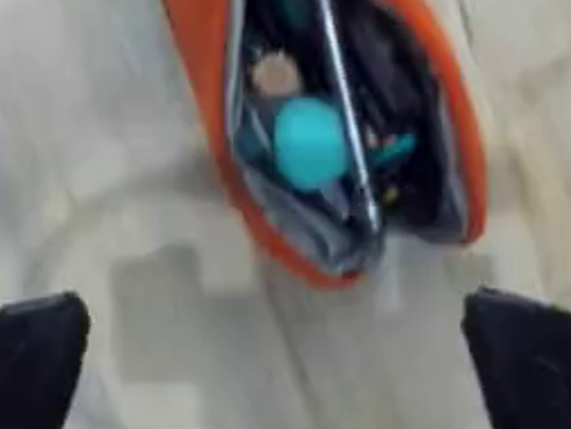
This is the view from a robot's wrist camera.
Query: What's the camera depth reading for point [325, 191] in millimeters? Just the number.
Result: 384
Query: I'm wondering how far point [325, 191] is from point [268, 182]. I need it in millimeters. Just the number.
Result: 34
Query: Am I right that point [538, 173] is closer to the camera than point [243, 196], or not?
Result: No
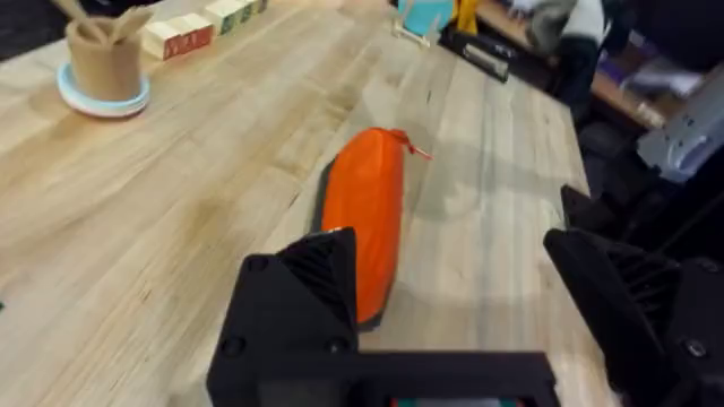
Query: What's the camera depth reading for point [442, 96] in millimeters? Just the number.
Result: 767
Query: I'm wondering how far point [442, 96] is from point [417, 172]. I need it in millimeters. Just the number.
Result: 258
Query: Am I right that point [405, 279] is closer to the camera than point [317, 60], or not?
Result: Yes
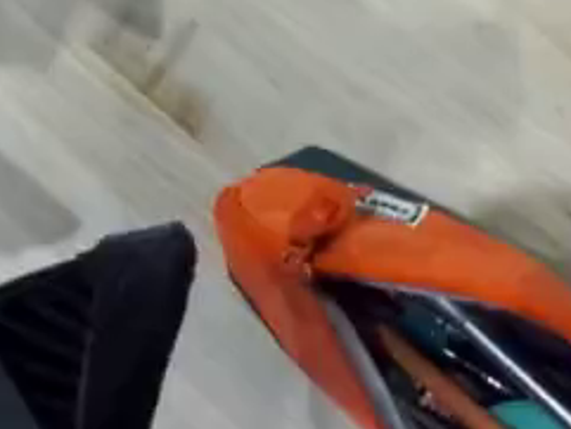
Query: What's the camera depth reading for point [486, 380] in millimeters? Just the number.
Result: 367
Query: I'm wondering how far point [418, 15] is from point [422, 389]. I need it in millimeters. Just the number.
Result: 176
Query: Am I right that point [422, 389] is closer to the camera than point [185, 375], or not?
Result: Yes
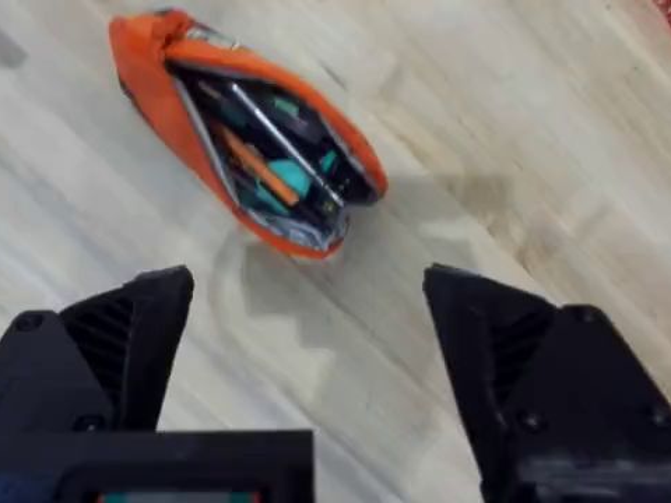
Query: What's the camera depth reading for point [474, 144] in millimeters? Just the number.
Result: 432
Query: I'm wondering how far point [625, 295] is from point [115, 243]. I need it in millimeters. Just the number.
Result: 441
